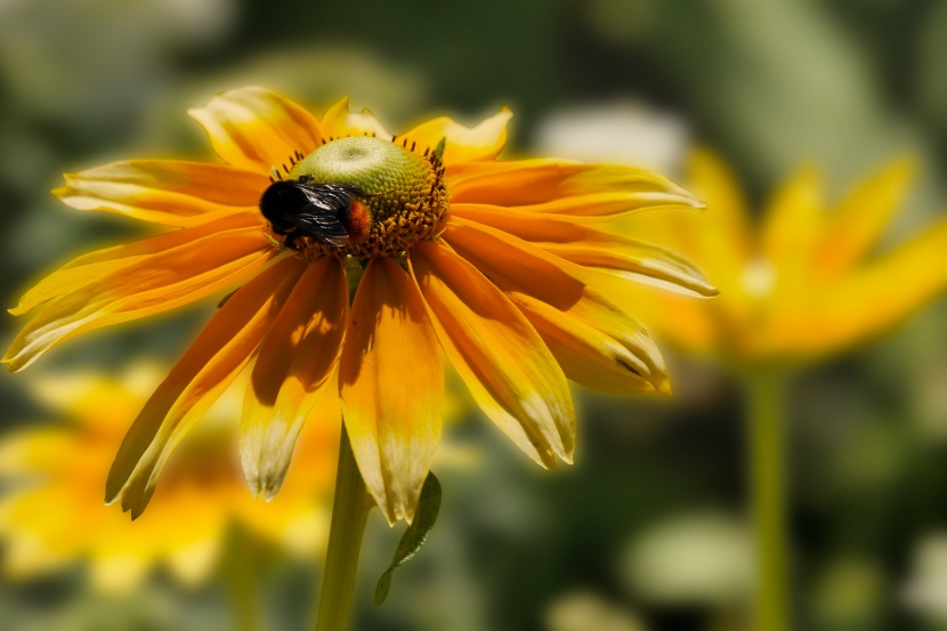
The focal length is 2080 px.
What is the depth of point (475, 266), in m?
0.293
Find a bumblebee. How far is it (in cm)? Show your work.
Pixel: (315, 211)
Edge pixels: (260, 203), (367, 219)
Size in the image = √((367 - 260)² + (219 - 203)²) = 108 px
True size ≈ 1.5 cm
Distance from the camera = focal length × true size / size in the image = 2080 × 1.5 / 108 = 28.9 cm
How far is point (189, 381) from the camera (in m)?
0.279
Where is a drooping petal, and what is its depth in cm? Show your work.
Pixel: (391, 387)
Edge pixels: (385, 257), (396, 519)
Size in the image = √((396 - 385)² + (519 - 257)²) = 262 px
True size ≈ 3.5 cm
Distance from the camera = focal length × true size / size in the image = 2080 × 3.5 / 262 = 27.8 cm
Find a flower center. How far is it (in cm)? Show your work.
Pixel: (369, 197)
Edge pixels: (264, 209), (444, 186)
Size in the image = √((444 - 264)² + (209 - 186)²) = 181 px
True size ≈ 2.6 cm
Distance from the camera = focal length × true size / size in the image = 2080 × 2.6 / 181 = 29.9 cm
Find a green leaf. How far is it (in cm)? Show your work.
Pixel: (413, 534)
Edge pixels: (375, 606), (439, 483)
Size in the image = √((439 - 375)² + (606 - 483)²) = 139 px
True size ≈ 1.8 cm
Distance from the camera = focal length × true size / size in the image = 2080 × 1.8 / 139 = 26.9 cm
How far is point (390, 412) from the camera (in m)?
0.270
